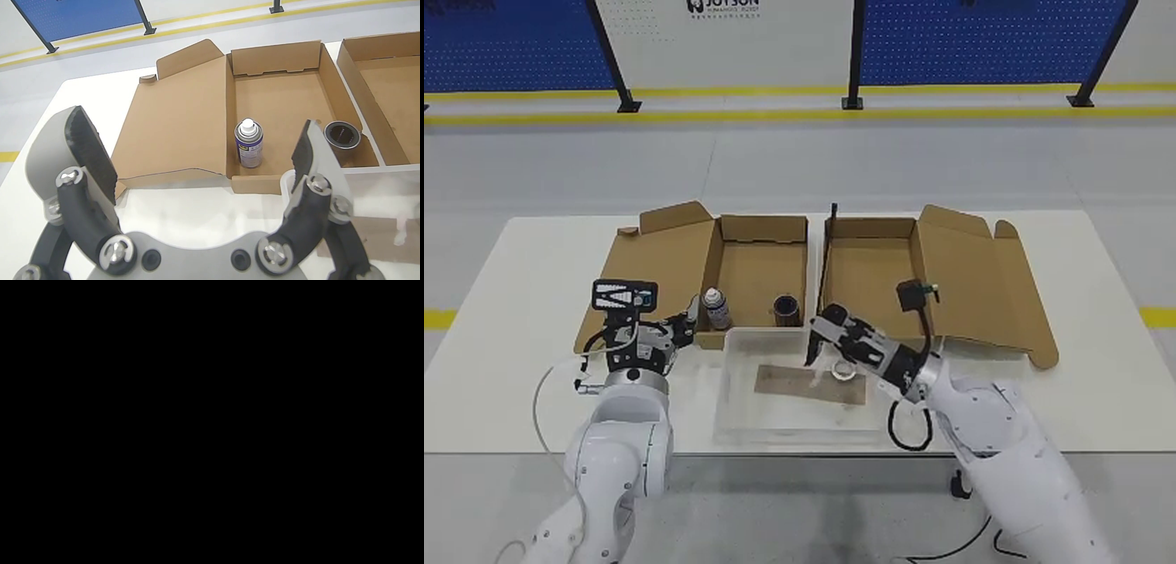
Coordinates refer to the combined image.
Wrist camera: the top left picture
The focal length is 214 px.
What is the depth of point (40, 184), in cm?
9.1
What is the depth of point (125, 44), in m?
2.439
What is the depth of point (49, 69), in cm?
247.7
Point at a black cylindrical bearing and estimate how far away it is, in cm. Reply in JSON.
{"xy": [342, 136], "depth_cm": 33.0}
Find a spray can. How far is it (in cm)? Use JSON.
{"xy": [248, 143], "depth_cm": 32.5}
